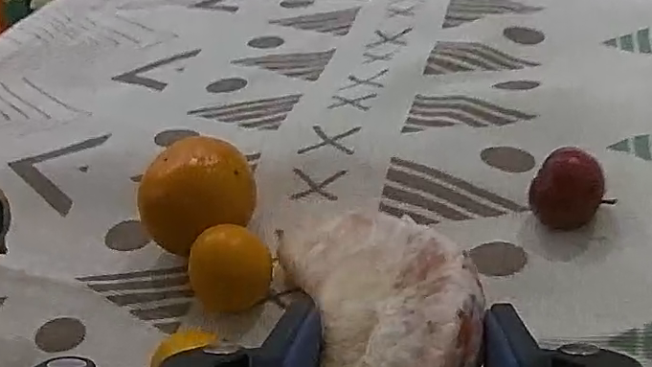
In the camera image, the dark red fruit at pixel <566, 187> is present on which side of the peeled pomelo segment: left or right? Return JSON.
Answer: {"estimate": "right"}
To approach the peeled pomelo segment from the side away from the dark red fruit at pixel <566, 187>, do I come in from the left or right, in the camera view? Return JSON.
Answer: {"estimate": "left"}
